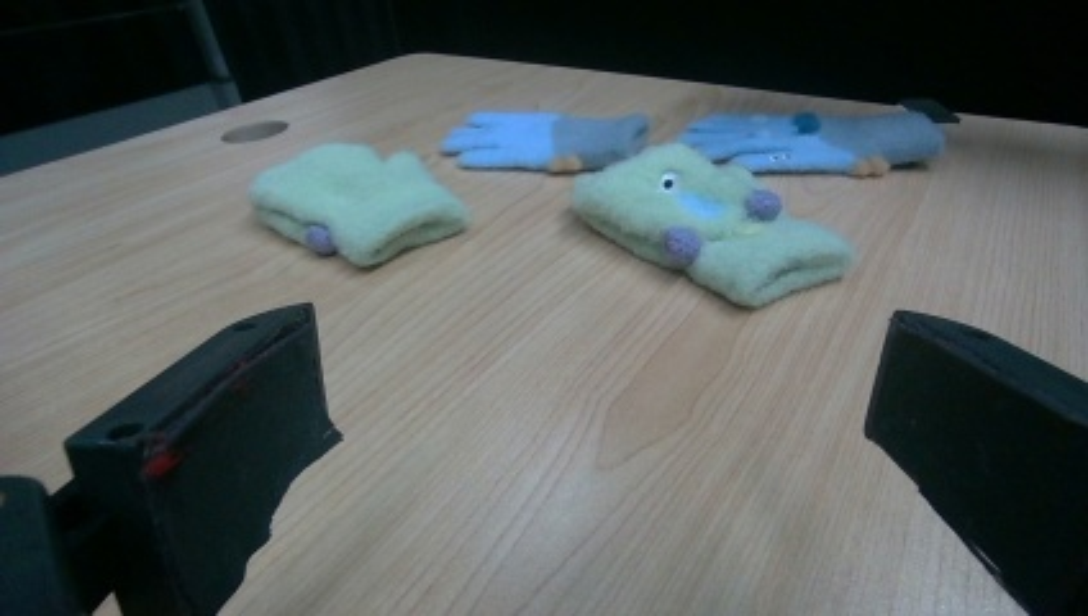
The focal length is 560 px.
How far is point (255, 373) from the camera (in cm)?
7.3
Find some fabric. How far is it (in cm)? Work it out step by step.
Position in the image: (360, 206)
Edge pixels: (280, 231), (426, 174)
Size in the image = √((426 - 280)² + (231 - 174)²) = 157 px
Real size ≈ 7.6 cm
Distance = focal length × real size / size in the image = 560 × 7.6 / 157 = 27.1 cm
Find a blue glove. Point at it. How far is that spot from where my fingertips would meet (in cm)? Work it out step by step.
Where the fingertips would meet: pixel (594, 340), depth ≈ 11.2 cm
Blue glove: pixel (504, 139), depth ≈ 34.6 cm
Ahead = object depth - fingertip depth = 34.6 - 11.2 = 23.4 cm
Right of the fingertips ≈ -3.4 cm
Down from the fingertips ≈ -11.1 cm
Distance = √(ahead² + right² + down²) = √(23.4² + (-3.4)² + (-11.1)²) = 26.1 cm
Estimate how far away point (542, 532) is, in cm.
13.9
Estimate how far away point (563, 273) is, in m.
0.235
